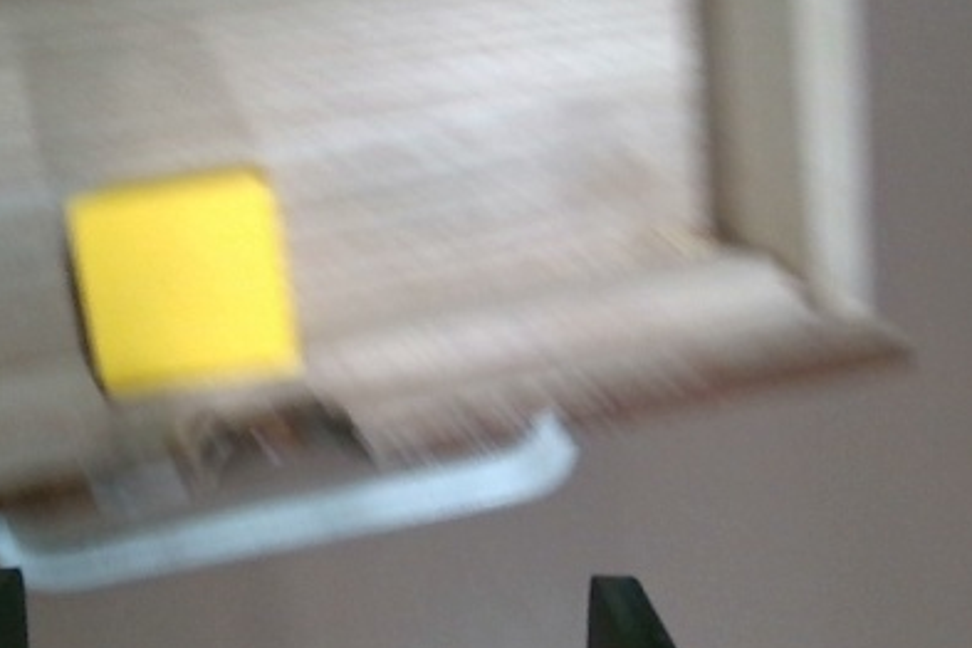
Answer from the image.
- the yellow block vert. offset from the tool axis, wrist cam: Up: 4 centimetres
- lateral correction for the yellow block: Left
